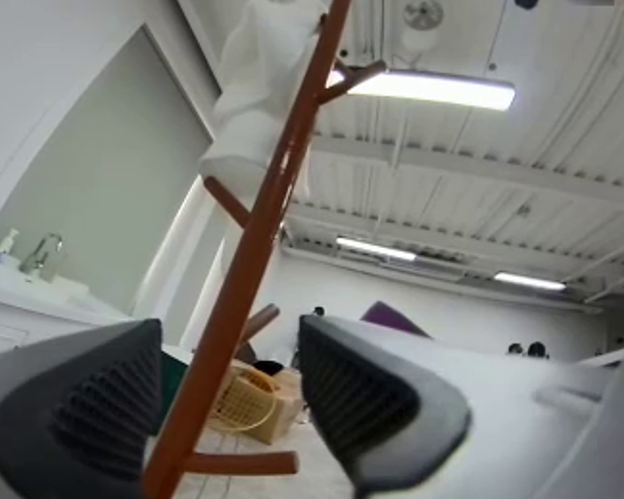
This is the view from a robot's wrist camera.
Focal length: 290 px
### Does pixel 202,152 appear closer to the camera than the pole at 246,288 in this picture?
No.

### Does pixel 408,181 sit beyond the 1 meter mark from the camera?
Yes.

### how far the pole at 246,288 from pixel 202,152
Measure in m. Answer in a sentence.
Measured point to point, the pole at 246,288 and pixel 202,152 are 2.62 meters apart.

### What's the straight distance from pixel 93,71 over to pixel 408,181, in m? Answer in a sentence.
The Euclidean distance from pixel 93,71 to pixel 408,181 measures 3.01 meters.

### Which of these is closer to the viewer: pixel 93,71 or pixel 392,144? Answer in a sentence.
Comparing how far pixel 93,71 and pixel 392,144 are from the camera, the nearer is pixel 93,71.

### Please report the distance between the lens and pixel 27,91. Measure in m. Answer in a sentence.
The distance from the camera to pixel 27,91 comes out to 0.74 meters.

